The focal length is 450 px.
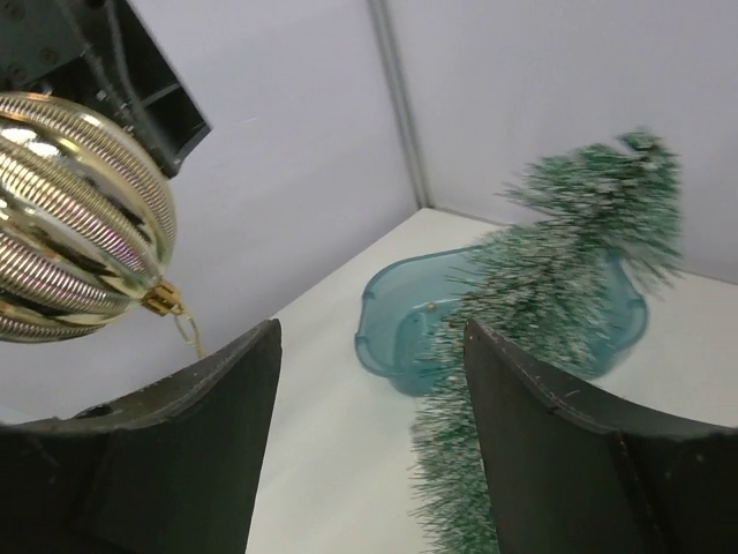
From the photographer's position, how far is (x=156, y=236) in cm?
14.0

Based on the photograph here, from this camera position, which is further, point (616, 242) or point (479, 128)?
point (479, 128)

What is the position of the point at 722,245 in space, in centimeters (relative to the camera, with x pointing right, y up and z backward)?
(49.2, 4.9, -63.0)

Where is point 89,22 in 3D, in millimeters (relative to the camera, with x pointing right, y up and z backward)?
(-110, 100, -173)

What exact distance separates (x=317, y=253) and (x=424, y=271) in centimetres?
27.8

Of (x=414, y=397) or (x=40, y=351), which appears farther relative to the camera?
(x=40, y=351)

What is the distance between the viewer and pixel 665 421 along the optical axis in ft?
0.223

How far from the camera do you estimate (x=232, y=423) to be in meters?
0.100

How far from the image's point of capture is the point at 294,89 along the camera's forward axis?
2.617ft

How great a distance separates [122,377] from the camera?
2.519 ft

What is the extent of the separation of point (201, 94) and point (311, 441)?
55.4 cm

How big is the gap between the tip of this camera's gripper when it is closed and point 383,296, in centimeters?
57.0

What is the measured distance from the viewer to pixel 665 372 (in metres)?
0.541

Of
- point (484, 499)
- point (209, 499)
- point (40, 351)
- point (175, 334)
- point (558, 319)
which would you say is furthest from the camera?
point (175, 334)

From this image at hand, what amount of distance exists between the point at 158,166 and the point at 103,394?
29.21 inches

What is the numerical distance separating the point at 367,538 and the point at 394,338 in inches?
11.89

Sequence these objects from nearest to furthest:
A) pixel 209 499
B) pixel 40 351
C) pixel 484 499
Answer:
pixel 209 499
pixel 484 499
pixel 40 351

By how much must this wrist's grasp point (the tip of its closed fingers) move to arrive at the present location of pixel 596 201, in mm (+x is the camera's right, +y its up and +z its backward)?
(91, 48, -31)

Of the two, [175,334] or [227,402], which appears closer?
[227,402]

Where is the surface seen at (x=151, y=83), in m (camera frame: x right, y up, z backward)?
(-0.096, 0.084, -0.192)

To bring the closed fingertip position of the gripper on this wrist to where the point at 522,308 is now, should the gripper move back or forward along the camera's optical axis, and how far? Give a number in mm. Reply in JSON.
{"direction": "forward", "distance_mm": 63}

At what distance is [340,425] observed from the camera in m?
0.611

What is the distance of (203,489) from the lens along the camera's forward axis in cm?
8.4

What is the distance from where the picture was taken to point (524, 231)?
0.215 m

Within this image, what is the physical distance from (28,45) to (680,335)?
0.691 meters

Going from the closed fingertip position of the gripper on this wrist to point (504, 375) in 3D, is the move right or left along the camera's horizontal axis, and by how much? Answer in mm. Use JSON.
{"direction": "right", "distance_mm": 31}

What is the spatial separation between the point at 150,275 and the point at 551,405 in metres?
0.121
